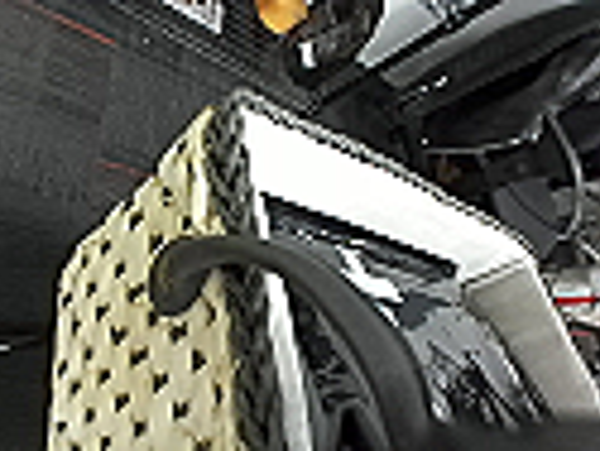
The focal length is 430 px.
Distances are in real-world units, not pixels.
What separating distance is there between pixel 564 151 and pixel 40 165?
1.103 meters

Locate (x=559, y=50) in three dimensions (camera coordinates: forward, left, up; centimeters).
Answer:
(100.6, -59.5, 40.3)

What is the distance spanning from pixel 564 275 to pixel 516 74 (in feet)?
4.724

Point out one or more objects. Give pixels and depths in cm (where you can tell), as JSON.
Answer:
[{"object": "cream woven basket", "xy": [141, 362]}, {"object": "dark carpet floor", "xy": [2, 146], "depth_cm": 77.0}]

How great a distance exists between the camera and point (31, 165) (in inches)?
31.33

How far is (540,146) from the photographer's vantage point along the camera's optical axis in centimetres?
99.8

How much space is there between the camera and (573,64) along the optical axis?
98.6 centimetres

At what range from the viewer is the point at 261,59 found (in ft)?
4.255

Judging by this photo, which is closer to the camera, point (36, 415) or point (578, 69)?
point (36, 415)

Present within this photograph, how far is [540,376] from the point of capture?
15.46 inches

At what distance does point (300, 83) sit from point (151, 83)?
0.357m

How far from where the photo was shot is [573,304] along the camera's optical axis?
2.058 metres

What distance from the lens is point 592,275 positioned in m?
2.057

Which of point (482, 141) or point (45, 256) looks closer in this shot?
point (45, 256)

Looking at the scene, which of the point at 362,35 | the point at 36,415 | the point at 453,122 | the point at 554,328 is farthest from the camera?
the point at 453,122

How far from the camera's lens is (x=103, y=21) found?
0.982 m

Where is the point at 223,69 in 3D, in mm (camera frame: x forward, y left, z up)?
(1211, 215, 436)

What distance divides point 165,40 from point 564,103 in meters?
0.985
